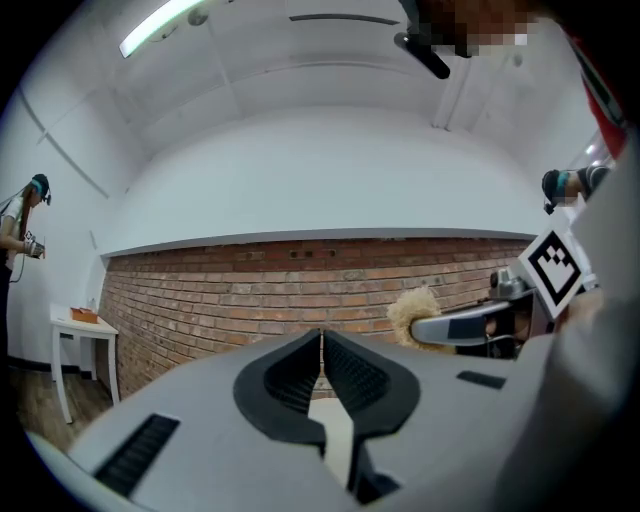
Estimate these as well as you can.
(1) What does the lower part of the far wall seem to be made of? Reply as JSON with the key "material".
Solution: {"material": "brick"}
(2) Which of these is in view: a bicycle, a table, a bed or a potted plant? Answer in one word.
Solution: Table
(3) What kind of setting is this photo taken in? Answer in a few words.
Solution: Indoors, in a white-walled room
(4) Guess how far the brick wall near (249, 290) is from the lens. Give it in millimeters. No need to be exact. Write numbers in words.
Solution: six hundred ninety-two millimetres
